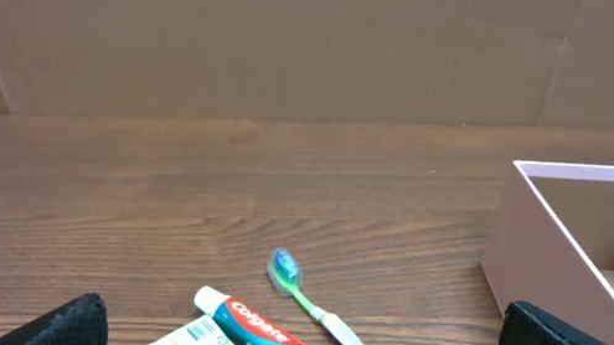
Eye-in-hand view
I'd like the distance from the camera to point [609, 41]. Give it in mm. Roughly is fine. Return JSON.
=> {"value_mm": 564}
So how far is point [540, 258] from point [19, 253] in mm? Roughly is fine. Return JSON.
=> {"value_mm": 417}
Of the two, point [19, 253] and point [613, 15], which is closest to the camera? Return JSON.
=> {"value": "point [19, 253]"}
